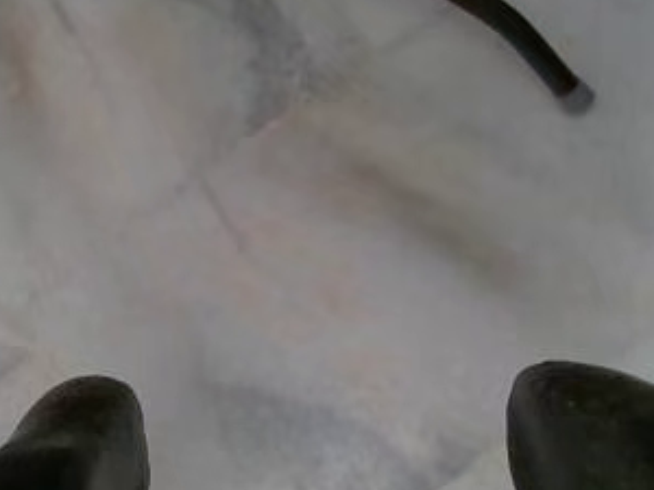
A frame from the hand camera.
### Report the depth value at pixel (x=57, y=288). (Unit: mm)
699 mm

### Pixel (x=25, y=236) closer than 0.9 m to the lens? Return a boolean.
True

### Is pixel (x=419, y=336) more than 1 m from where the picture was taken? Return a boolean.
False

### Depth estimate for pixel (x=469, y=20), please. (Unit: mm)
801 mm

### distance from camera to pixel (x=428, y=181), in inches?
29.6 in

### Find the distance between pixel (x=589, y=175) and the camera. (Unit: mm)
766 mm

